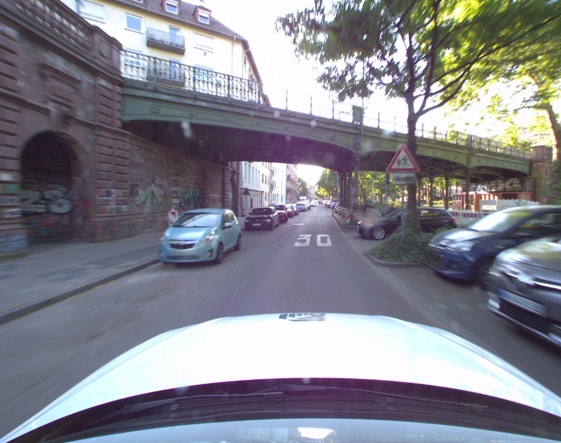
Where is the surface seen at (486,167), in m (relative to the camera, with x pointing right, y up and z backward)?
(22.69, 5.91, -29.65)

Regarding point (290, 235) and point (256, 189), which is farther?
point (256, 189)

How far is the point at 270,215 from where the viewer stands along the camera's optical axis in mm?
17938

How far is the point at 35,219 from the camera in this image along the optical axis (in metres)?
10.6

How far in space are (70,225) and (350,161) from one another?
684 inches

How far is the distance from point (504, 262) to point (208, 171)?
18893 millimetres

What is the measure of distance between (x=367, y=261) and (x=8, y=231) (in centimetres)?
941

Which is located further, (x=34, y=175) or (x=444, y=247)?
(x=34, y=175)

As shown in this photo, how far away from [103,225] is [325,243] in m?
8.39

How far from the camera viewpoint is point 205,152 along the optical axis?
19.9m

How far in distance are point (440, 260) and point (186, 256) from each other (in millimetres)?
5906

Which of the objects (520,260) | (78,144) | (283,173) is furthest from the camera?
(283,173)

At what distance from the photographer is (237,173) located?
2775 centimetres

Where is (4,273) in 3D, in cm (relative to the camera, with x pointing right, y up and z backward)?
(-594, -110, -667)

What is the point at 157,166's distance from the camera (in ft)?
47.4

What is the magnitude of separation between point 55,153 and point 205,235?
24.1 ft

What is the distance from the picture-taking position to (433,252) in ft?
18.7

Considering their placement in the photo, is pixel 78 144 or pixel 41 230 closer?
pixel 78 144

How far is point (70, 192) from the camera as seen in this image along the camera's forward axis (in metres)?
10.9

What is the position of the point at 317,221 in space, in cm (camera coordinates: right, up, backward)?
(315, 0, -2366)

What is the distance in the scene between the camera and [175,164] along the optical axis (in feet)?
51.5

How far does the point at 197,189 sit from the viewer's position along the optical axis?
62.6 feet

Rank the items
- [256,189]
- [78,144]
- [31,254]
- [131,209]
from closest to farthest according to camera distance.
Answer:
[31,254], [78,144], [131,209], [256,189]
